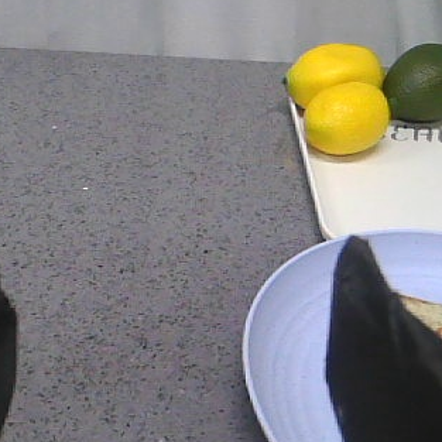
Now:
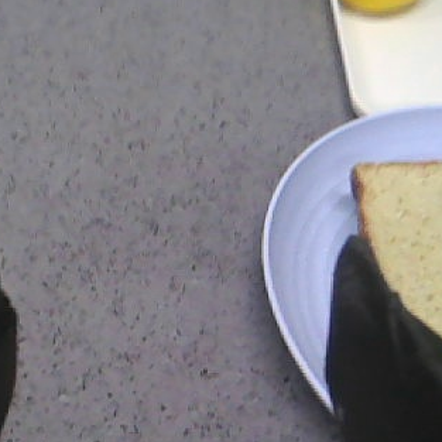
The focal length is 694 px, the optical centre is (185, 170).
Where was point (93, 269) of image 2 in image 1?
[87, 381]
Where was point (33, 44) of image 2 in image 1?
[34, 184]
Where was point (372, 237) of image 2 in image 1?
hidden
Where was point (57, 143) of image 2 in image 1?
[54, 269]
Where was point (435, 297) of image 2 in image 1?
hidden
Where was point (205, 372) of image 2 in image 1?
out of view
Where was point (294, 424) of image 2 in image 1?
out of view
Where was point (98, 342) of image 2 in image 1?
out of view
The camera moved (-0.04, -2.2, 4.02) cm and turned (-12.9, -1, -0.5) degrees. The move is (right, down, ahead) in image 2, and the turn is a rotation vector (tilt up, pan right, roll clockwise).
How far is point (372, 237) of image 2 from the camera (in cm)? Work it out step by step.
In image 1: hidden, so can't triangulate
Depth ≈ 30.6 cm
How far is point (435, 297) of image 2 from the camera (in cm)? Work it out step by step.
In image 1: hidden, so can't triangulate
Depth ≈ 29.0 cm
